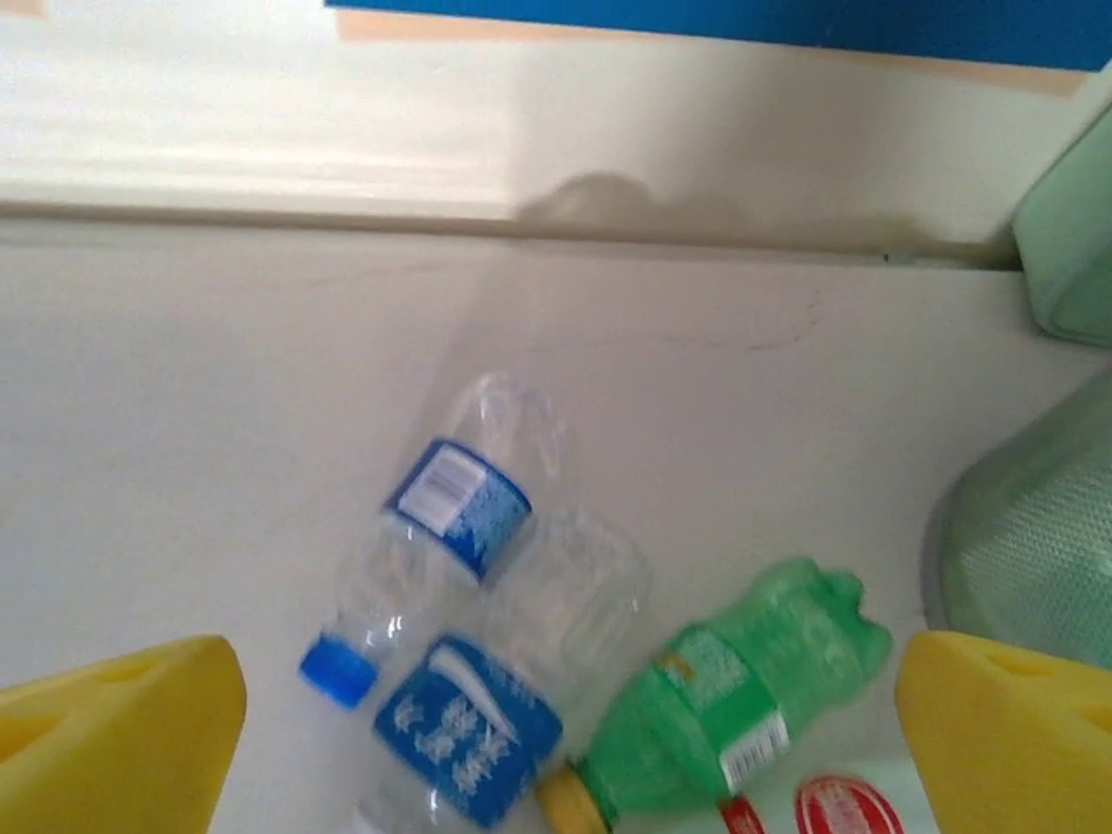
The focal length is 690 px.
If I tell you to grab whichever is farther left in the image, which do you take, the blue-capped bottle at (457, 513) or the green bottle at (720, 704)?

the blue-capped bottle

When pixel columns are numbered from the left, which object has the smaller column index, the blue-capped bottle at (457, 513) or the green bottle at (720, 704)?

the blue-capped bottle

